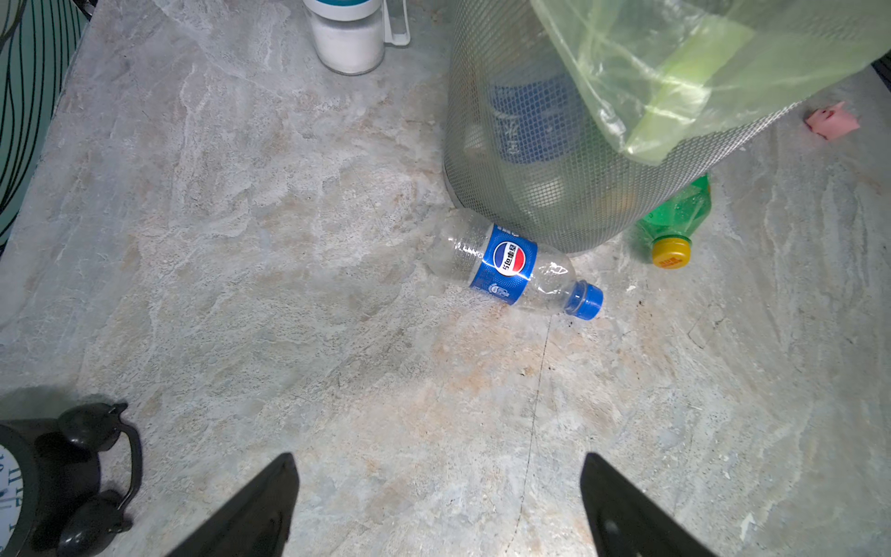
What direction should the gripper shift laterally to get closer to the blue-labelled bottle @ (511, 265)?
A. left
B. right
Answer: B
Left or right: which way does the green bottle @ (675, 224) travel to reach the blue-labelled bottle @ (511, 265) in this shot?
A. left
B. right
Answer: A
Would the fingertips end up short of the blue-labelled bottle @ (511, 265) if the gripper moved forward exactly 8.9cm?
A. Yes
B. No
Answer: A
